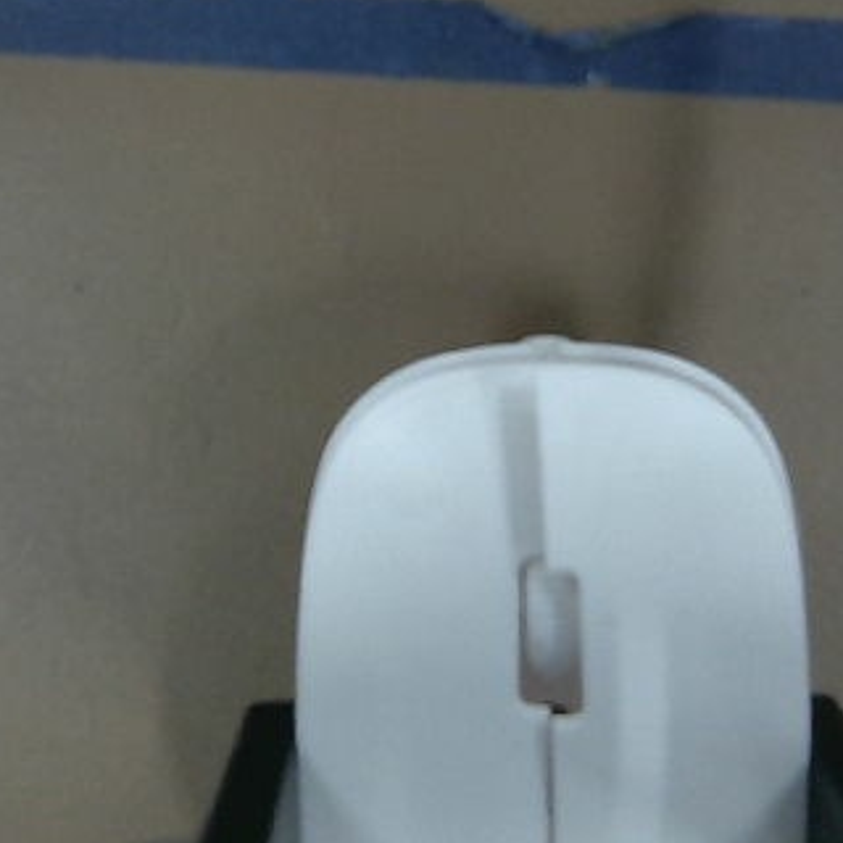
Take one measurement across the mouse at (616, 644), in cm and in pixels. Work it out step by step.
True size ~ 5.6 cm
Opposite edges: (299, 644), (804, 644)
Size in pixels = 804 - 299 = 505 px
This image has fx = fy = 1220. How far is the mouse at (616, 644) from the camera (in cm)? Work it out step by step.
Distance = focal length * true size / size in pixels = 1220 * 5.6 / 505 = 13.5 cm
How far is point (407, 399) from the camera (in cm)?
13.7
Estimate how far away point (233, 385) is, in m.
0.164
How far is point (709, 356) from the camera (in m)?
0.161
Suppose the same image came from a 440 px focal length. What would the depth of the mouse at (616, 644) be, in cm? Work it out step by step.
Distance = focal length * true size / size in pixels = 440 * 5.6 / 505 = 4.9 cm
